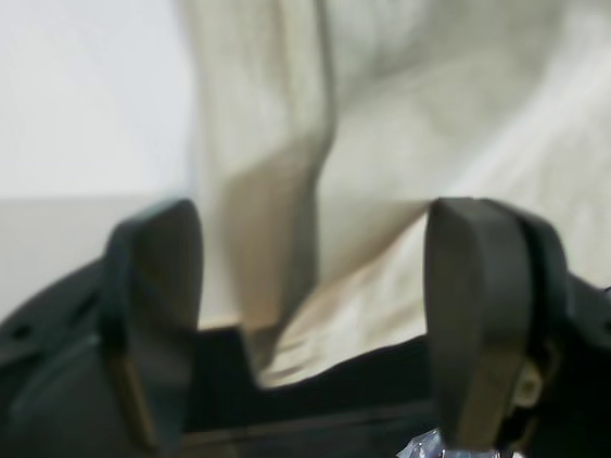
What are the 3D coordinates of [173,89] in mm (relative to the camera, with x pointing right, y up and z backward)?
(-27, 28, -123)

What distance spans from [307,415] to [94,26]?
0.402 m

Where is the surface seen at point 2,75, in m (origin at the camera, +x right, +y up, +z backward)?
(-0.058, 0.029, -0.118)

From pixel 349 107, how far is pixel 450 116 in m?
0.022

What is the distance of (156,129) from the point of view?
12.5cm

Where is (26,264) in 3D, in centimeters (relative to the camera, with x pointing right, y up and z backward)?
(-6.1, -0.8, -13.1)

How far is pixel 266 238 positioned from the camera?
0.136 metres

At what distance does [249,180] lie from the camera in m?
0.131

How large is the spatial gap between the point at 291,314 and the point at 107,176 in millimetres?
51

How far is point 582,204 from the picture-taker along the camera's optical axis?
140 mm

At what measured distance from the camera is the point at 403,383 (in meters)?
0.465

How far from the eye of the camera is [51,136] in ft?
0.401

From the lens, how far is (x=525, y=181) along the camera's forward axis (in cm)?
13.7

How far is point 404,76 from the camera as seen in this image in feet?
0.418

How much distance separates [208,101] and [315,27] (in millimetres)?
26

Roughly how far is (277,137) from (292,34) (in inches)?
0.82

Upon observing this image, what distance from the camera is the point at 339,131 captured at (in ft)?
0.423

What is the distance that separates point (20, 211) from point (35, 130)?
18 mm
